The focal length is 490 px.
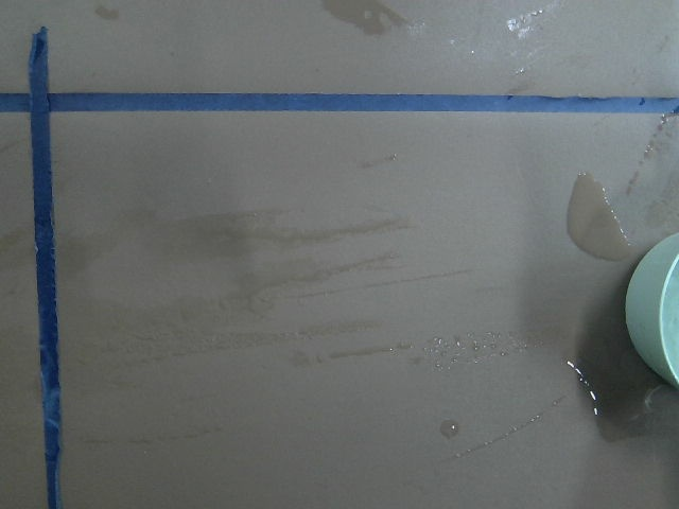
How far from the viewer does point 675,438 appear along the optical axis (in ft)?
1.052

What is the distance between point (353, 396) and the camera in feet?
0.963

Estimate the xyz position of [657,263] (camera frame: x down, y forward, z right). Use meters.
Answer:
(0.004, 0.285, 0.184)

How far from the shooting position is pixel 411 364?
0.297m

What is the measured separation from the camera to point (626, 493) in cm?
31.7

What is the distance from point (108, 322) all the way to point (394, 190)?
17.9 centimetres

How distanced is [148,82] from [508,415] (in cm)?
28.9

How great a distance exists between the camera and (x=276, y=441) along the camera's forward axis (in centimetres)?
28.9

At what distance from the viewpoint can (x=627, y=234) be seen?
0.312 meters

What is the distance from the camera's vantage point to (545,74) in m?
0.302

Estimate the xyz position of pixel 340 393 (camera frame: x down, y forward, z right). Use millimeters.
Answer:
(81, 293, 0)

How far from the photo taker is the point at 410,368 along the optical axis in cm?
29.7

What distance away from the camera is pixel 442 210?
11.69 inches

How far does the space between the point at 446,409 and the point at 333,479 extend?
7.9 cm

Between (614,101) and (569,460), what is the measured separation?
0.749 ft

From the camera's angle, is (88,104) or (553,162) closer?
(88,104)

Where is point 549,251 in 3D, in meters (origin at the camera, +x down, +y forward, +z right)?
(-0.003, 0.306, 0.130)

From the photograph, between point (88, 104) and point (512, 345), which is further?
point (512, 345)

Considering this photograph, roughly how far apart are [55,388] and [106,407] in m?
0.029

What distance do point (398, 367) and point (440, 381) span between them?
2.8 cm
